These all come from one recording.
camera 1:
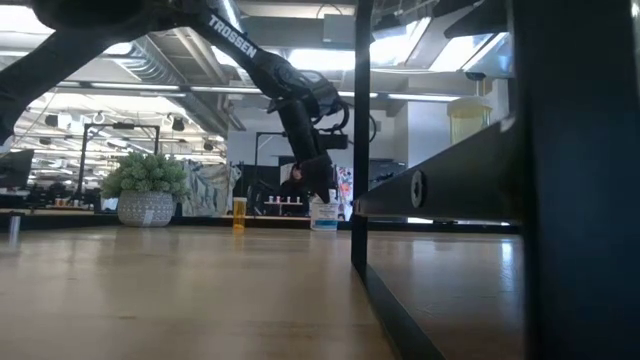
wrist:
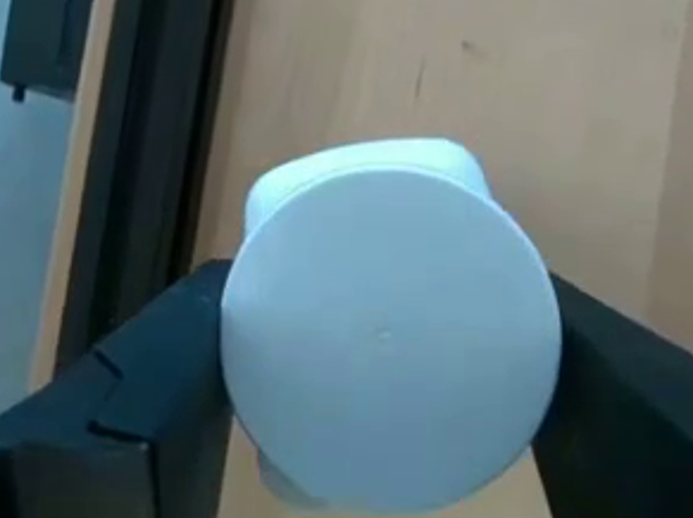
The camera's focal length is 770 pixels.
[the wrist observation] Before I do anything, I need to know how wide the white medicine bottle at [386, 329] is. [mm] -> 37
